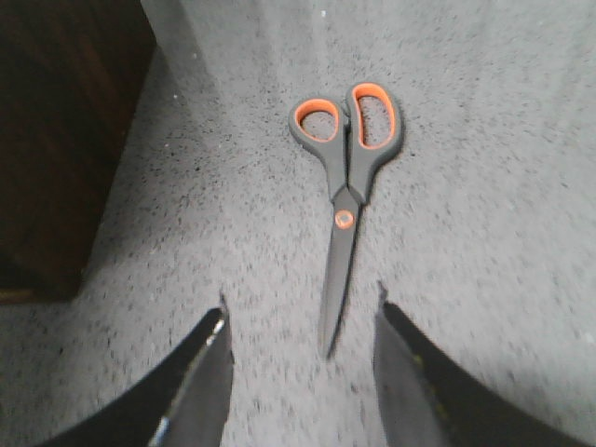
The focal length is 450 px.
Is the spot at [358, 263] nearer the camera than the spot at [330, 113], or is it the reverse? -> The spot at [358, 263].
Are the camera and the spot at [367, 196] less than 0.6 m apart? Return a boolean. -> True
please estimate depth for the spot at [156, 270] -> About 0.277 m.
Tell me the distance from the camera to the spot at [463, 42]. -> About 0.359 m.
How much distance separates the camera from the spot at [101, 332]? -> About 0.258 m.
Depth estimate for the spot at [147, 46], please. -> About 0.388 m.
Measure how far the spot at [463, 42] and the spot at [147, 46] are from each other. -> About 0.258 m.
